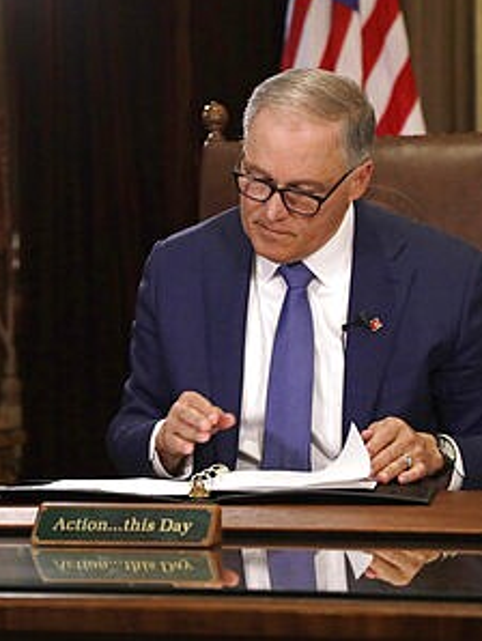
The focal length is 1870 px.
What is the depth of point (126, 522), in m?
1.925
